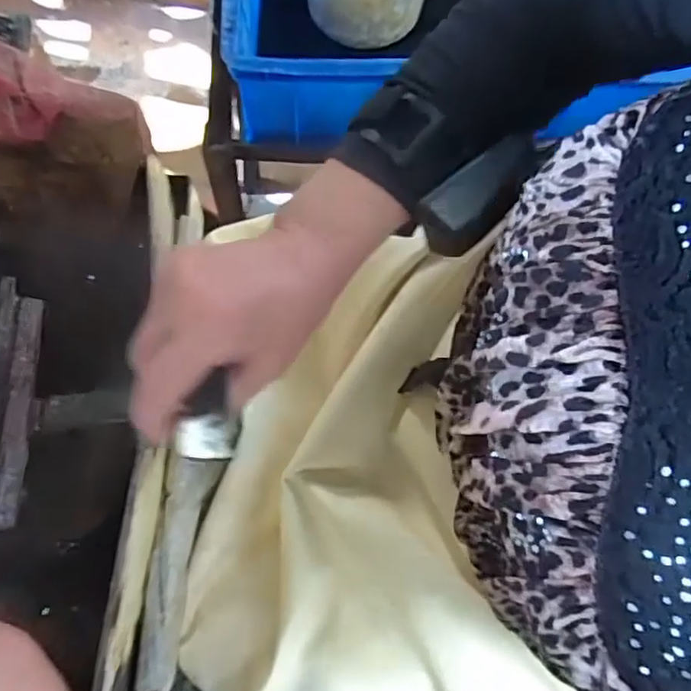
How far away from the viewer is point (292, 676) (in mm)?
486

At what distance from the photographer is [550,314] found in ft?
0.783

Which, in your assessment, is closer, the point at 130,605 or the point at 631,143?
the point at 631,143

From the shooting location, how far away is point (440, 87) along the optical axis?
0.310 meters

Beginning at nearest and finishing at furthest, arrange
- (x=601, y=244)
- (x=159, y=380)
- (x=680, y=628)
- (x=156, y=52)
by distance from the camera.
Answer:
(x=680, y=628) < (x=601, y=244) < (x=159, y=380) < (x=156, y=52)

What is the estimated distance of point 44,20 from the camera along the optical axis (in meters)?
1.398

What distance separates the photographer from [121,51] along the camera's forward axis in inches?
54.21

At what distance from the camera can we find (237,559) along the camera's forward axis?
0.546m

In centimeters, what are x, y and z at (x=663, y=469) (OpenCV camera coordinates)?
(10.2, 3.9, 20.5)

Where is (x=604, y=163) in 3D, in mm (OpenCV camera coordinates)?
(101, -73, 245)

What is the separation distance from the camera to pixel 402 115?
1.015ft

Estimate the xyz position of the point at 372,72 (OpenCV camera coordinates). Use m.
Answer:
(0.024, -0.256, 0.560)

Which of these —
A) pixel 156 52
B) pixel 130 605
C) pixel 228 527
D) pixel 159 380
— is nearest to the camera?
pixel 159 380

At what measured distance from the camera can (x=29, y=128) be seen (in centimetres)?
43.5

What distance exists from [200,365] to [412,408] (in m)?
0.215

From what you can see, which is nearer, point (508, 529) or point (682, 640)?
point (682, 640)

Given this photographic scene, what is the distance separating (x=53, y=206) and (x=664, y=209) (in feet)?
1.646

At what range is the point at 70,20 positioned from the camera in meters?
1.402

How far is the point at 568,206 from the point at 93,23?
1551mm

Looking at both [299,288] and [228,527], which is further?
[228,527]

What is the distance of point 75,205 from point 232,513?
321 mm

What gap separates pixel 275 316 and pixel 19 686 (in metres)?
0.215

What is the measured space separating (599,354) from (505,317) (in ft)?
0.145
